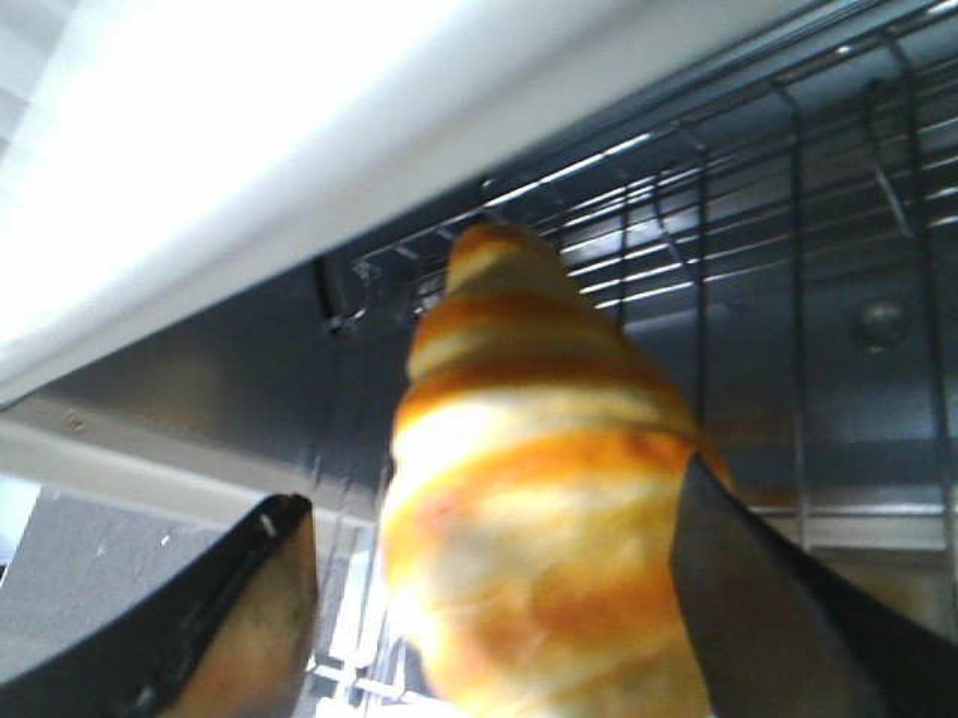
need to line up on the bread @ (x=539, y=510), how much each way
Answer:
Shift 0.008 metres to the right and 0.000 metres up.
